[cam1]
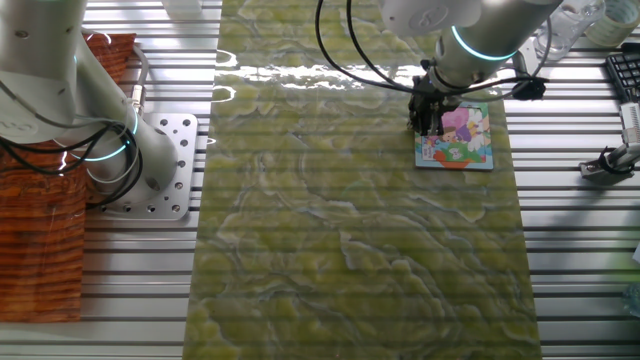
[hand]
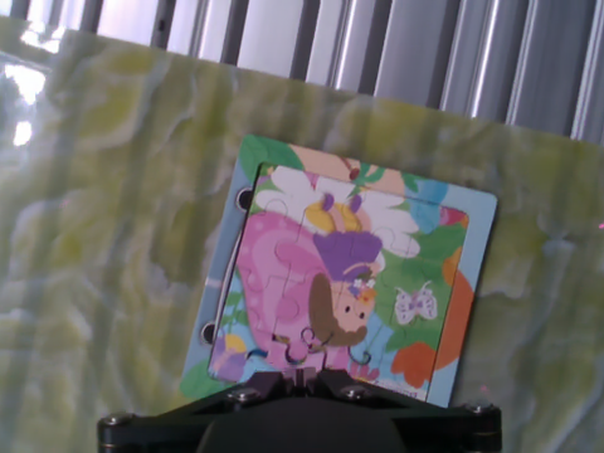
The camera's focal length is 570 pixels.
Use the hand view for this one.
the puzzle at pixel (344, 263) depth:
0.319 meters
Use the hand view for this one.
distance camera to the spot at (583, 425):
0.327 meters
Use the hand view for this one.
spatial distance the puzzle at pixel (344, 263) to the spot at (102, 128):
0.155 meters
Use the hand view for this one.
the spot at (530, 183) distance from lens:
0.327 meters
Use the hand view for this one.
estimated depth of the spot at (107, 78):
0.321 meters
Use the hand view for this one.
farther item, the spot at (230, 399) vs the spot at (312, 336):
the spot at (312, 336)
